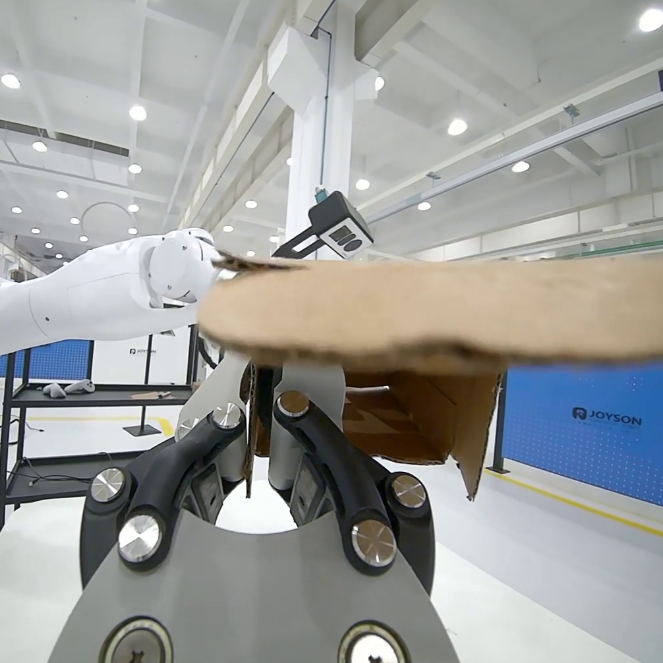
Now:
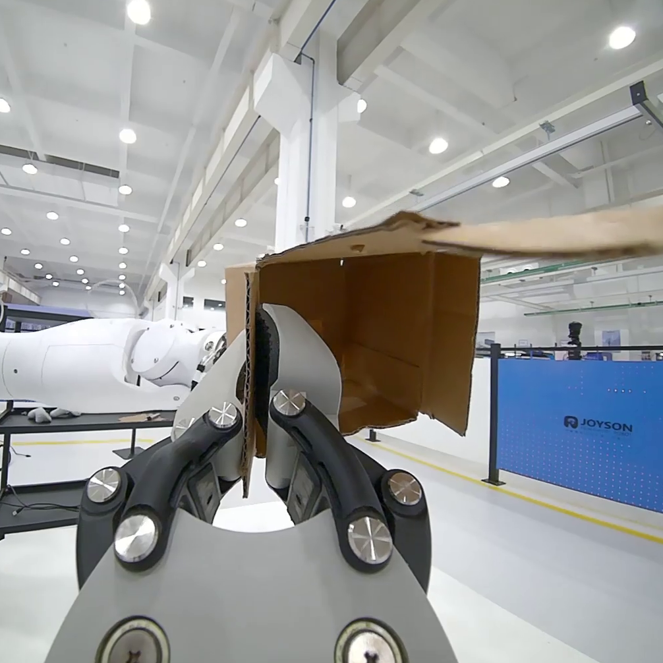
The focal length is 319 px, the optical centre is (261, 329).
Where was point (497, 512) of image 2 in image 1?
[502, 500]
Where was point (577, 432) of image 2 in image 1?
[585, 424]
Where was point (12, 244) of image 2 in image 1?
[22, 223]
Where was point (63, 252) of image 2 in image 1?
[73, 232]
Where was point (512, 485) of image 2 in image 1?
[517, 474]
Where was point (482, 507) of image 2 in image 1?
[487, 494]
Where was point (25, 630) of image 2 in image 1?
[42, 595]
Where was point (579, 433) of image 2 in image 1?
[587, 424]
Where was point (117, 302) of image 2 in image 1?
hidden
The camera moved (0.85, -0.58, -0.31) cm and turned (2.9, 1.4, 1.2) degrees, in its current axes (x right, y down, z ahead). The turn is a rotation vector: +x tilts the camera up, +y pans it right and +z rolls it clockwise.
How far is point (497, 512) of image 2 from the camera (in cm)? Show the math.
Same point in image 1: (502, 500)
Lens distortion: too large to triangulate
Estimated depth: about 197.8 cm
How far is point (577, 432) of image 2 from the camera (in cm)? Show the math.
Same point in image 1: (585, 424)
Lens distortion: too large to triangulate
Estimated depth: about 202.7 cm
